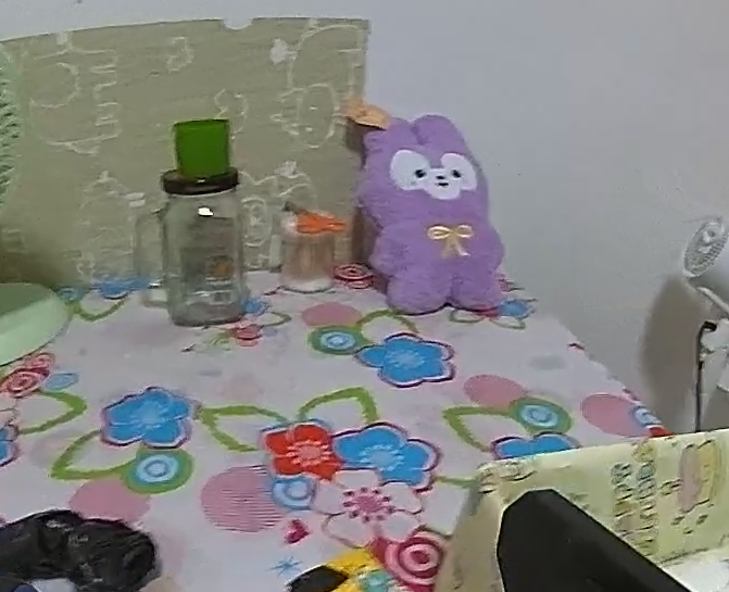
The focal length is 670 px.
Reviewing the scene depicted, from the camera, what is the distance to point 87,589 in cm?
28.6

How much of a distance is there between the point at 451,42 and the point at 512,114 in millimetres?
114

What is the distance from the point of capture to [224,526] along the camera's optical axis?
0.366m

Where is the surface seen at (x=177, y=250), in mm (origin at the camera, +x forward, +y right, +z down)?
(584, -166, -43)

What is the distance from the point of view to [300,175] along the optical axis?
0.730 metres

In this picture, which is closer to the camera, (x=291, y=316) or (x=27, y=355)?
(x=27, y=355)

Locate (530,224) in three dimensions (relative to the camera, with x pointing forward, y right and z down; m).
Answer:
(0.821, 0.208, -0.093)

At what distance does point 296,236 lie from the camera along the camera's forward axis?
665mm

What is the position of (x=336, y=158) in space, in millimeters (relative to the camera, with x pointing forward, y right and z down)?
(732, -30, -153)

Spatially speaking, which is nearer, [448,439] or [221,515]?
[221,515]

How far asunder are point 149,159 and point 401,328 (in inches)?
12.66

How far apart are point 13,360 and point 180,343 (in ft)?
0.514

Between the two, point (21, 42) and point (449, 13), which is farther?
point (449, 13)

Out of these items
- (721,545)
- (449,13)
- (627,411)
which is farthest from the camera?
(449,13)

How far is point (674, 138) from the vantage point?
0.824 m

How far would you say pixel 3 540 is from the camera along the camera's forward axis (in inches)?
11.59

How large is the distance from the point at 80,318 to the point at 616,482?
0.525 metres

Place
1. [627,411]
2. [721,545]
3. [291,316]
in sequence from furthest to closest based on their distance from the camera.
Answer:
[291,316]
[627,411]
[721,545]

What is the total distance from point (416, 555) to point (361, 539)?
1.33 inches

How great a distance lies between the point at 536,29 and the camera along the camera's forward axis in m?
0.728

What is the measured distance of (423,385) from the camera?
0.527 meters

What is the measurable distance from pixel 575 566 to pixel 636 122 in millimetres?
839

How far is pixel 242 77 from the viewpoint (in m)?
0.673
